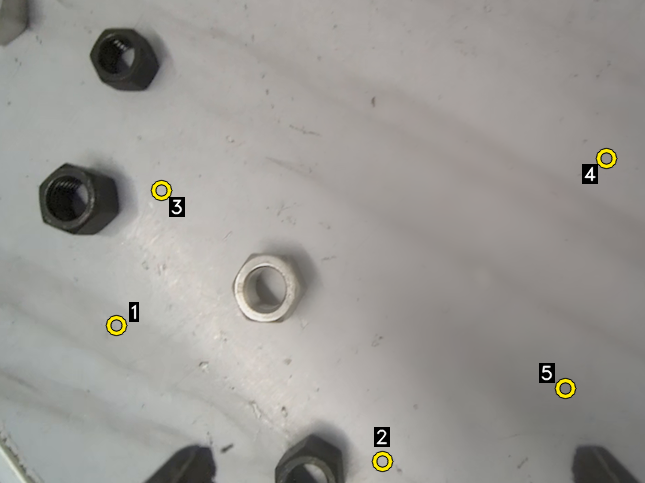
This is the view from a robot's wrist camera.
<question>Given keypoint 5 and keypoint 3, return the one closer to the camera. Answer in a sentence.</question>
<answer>Keypoint 5 is closer to the camera.</answer>
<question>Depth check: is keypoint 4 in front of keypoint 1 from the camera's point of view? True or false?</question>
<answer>true</answer>
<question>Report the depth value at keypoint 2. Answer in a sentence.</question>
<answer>I'd say 17.6 centimeters.</answer>
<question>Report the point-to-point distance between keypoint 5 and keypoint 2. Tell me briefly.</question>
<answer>Estimated: 7.4 centimeters.</answer>
